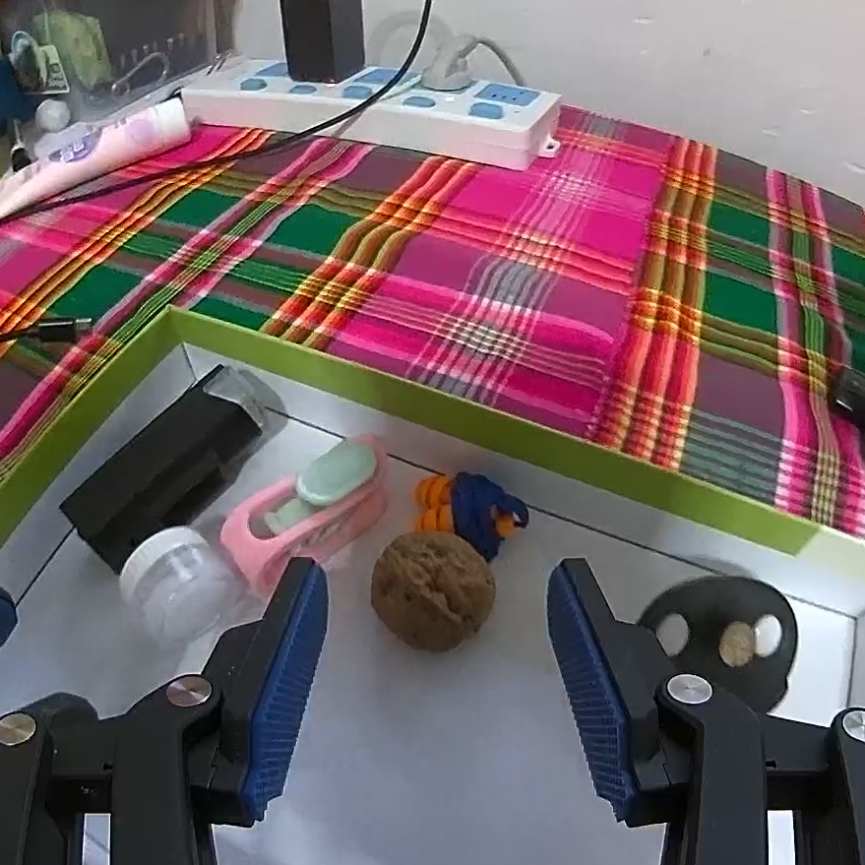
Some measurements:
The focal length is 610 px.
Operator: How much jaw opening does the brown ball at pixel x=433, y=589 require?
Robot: 3.0 centimeters
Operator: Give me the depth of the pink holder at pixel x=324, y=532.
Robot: 15.4 centimeters
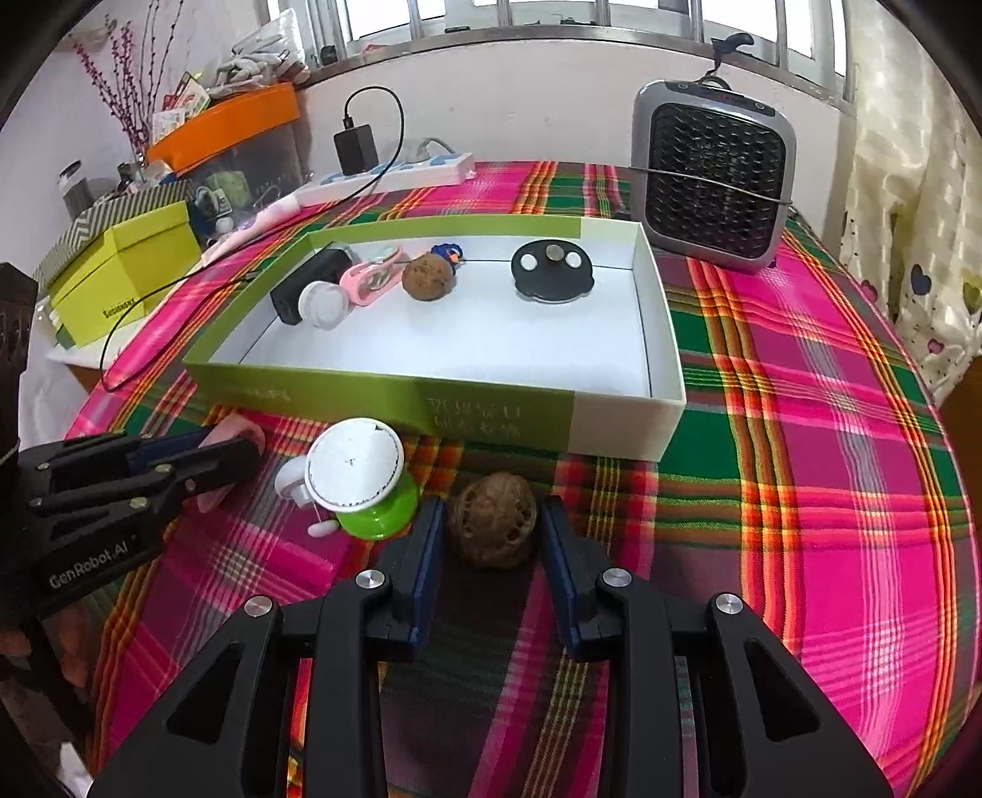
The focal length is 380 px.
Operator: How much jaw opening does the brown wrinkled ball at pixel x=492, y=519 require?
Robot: 2.5 centimeters
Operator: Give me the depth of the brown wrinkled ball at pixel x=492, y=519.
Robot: 10.2 centimeters
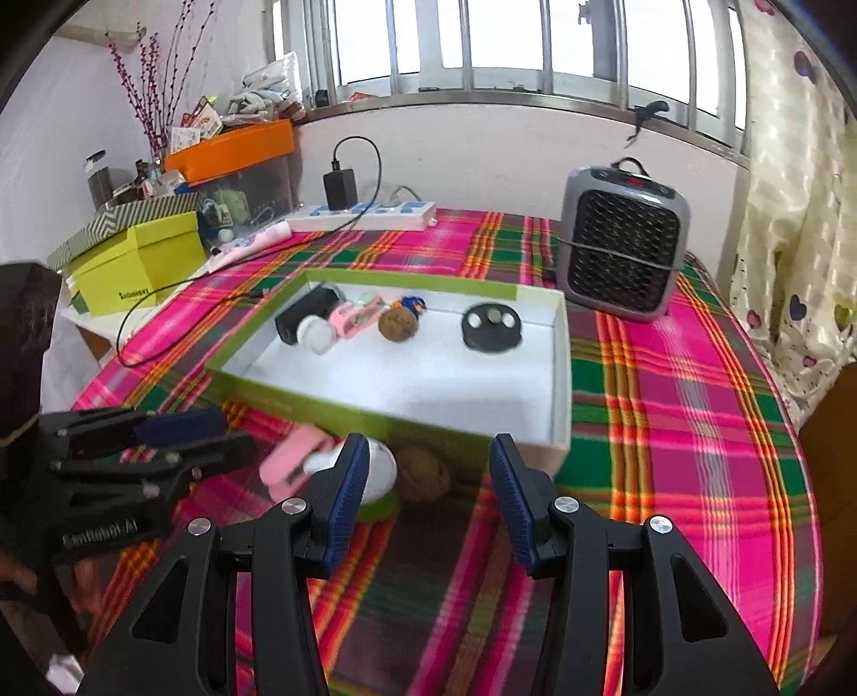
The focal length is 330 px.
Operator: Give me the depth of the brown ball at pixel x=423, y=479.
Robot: 14.8 centimeters
